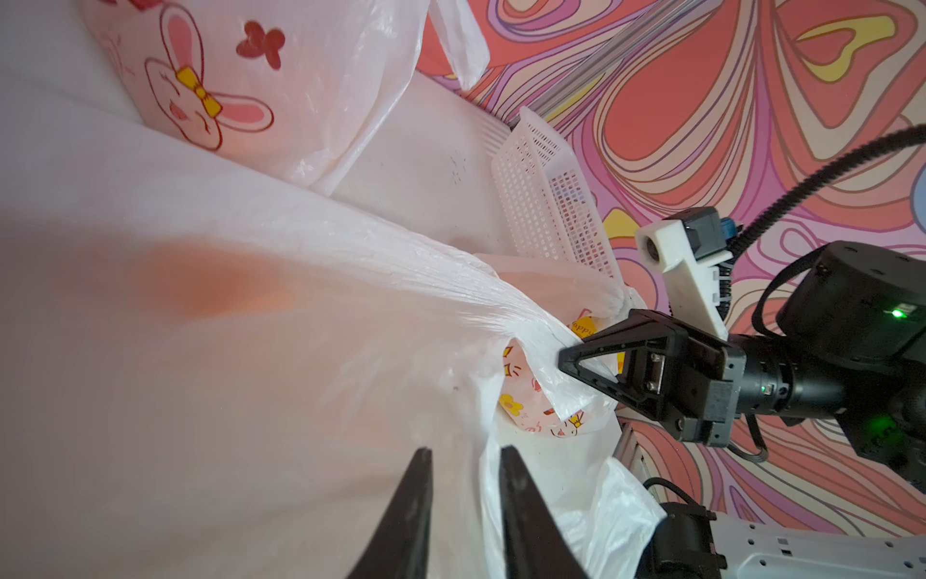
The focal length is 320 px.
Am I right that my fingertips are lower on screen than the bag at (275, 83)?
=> Yes.
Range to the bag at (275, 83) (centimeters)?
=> Approximately 20.2 centimetres.
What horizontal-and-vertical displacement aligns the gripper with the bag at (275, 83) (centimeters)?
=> Left by 11.9 centimetres, then up by 10.2 centimetres.
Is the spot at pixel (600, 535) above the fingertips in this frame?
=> No.
